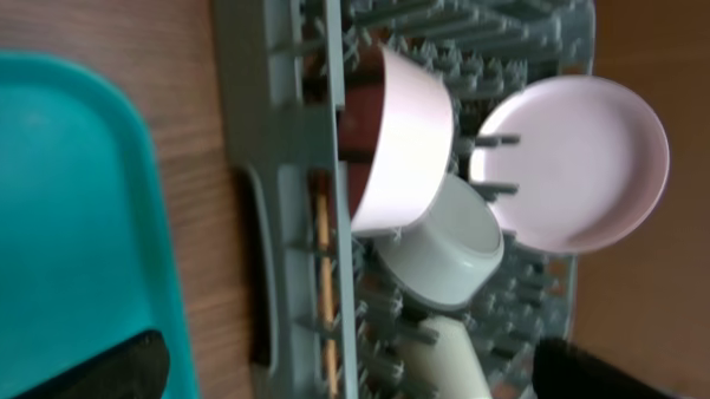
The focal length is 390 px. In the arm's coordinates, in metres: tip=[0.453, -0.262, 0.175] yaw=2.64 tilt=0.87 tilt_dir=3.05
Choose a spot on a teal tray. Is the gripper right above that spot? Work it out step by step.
Teal tray: at (76, 288)
Where the gripper would land: (113, 239)
Error right in the image ≈ -0.020 m
Error up in the image ≈ -0.024 m
Image right, in the arm's axes = (cos(yaw), sin(yaw)) = (cos(2.64), sin(2.64)) = (-0.877, 0.481)
Image up, in the arm's axes = (-sin(yaw), cos(yaw)) = (-0.481, -0.877)
Move = error right × image right + error up × image up = -0.020 × (-0.877, 0.481) + (-0.024) × (-0.481, -0.877) = (0.029, 0.011) m
Target = tip + move = (0.453, -0.262) + (0.029, 0.011) = (0.482, -0.251) m
Length of the move = √(0.029² + 0.011²) = 0.031 m
Lined up (within 0.02 m)? 0.031 ≥ 0.02, so no
